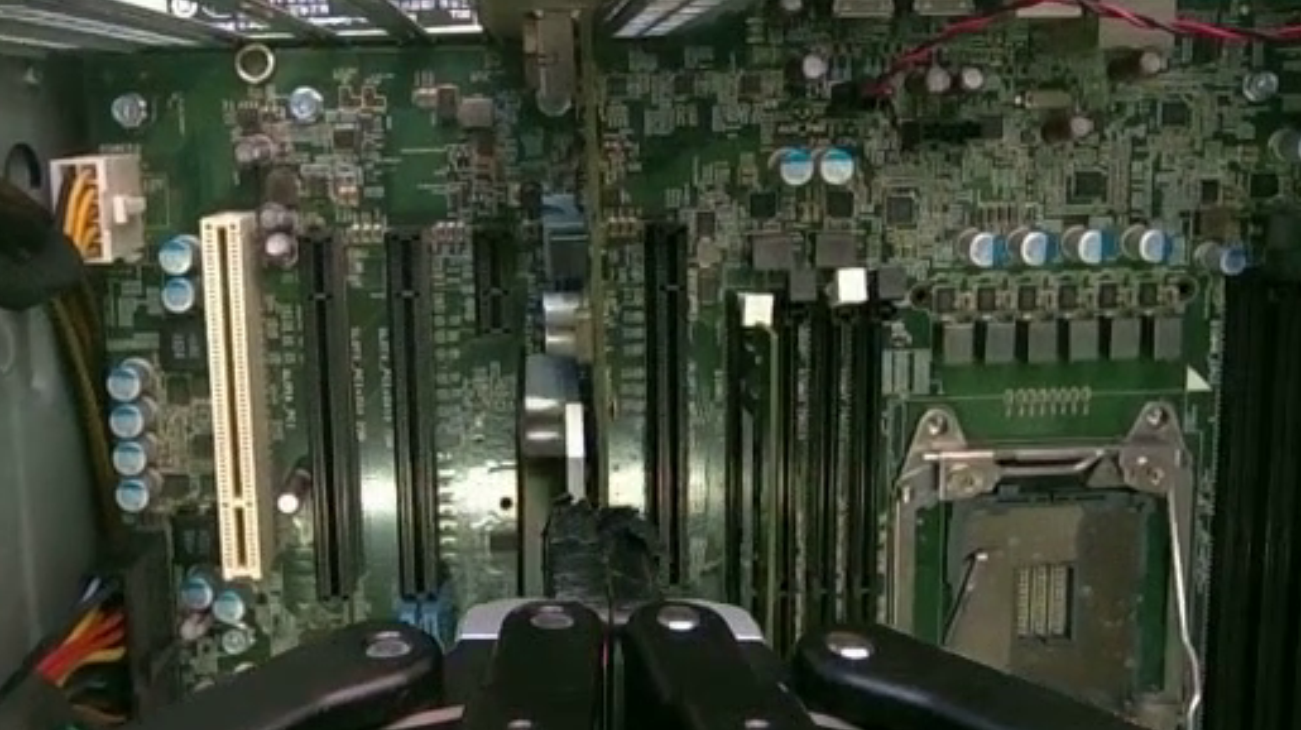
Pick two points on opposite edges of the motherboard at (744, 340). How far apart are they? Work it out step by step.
Actual size ≈ 27.5 cm
Edge pixels: (109, 352), (1223, 332)
Size in pixels = √((1223 − 109)² + (352 − 332)²) = 1114 px
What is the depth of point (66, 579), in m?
0.231
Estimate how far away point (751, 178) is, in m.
0.239
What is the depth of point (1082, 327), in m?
0.239
